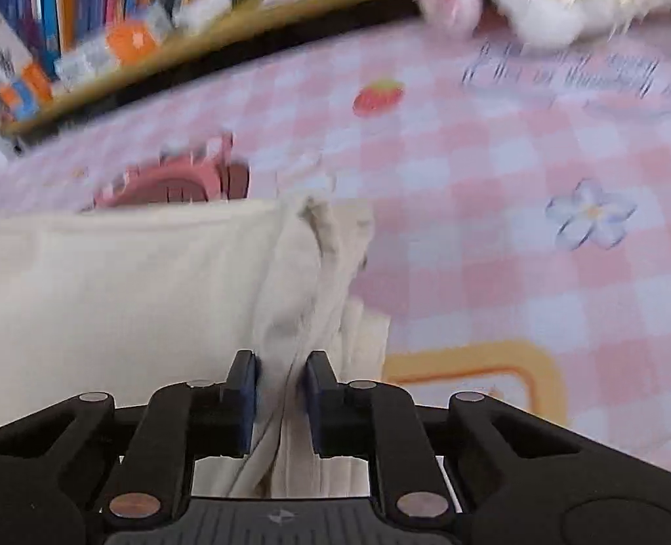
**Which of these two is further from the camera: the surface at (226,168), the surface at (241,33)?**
The surface at (241,33).

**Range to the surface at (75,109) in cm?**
56.4 cm.

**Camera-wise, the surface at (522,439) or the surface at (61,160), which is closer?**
The surface at (522,439).

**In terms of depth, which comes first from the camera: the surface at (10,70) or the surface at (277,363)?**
The surface at (277,363).

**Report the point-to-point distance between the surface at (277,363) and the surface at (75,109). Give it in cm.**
59.1 cm.

